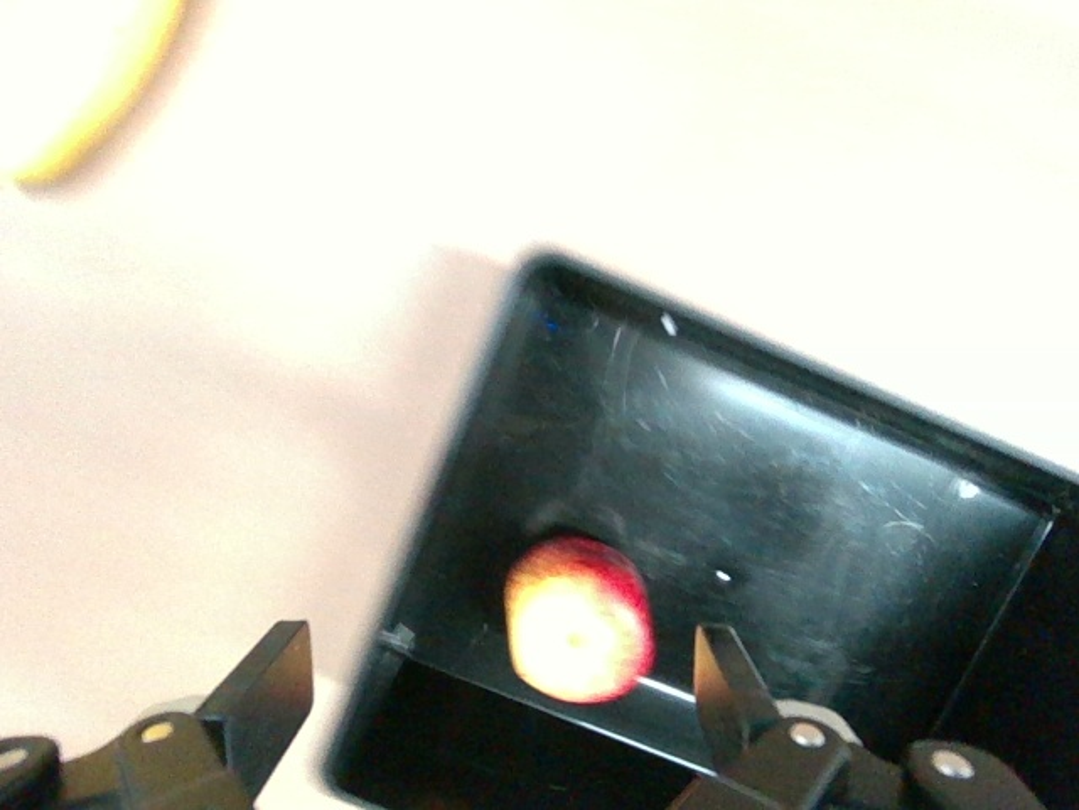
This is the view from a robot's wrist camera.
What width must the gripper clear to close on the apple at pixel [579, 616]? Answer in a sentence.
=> That'd be about 6.6 cm.
